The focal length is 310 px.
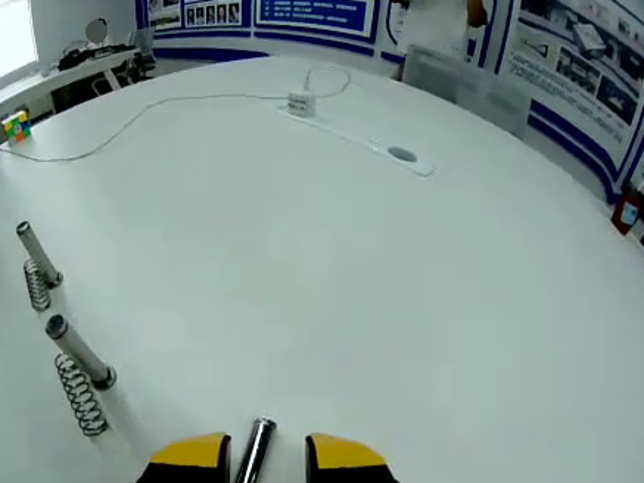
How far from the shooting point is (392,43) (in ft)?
5.831

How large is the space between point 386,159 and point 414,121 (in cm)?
23.1

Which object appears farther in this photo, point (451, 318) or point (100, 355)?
point (451, 318)

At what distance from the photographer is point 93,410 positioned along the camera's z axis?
110mm

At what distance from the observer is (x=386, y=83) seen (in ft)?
2.632

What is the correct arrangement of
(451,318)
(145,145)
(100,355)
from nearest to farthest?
1. (100,355)
2. (451,318)
3. (145,145)

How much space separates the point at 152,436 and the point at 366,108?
1.904ft

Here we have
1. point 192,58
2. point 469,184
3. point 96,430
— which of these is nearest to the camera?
point 96,430

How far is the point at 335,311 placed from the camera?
19.2 centimetres

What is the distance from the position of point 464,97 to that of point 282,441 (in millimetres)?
1001

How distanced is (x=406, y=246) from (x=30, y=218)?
0.370m

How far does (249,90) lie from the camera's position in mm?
554

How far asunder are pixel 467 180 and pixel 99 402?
0.449m

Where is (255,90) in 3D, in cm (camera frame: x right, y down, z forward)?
(-11.6, -30.1, 55.2)

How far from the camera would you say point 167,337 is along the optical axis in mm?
158

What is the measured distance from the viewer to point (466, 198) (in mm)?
345

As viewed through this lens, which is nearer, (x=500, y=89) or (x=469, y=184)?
(x=469, y=184)

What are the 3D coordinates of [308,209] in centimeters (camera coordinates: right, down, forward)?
(-1.1, -2.7, 26.8)

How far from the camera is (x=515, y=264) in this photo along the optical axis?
0.269 meters

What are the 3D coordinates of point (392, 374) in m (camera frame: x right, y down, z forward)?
(0.043, 0.075, 0.165)

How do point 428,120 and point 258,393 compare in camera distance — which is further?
point 428,120

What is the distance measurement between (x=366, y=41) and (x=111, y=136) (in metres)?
2.079

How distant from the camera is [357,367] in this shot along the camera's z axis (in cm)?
16.5
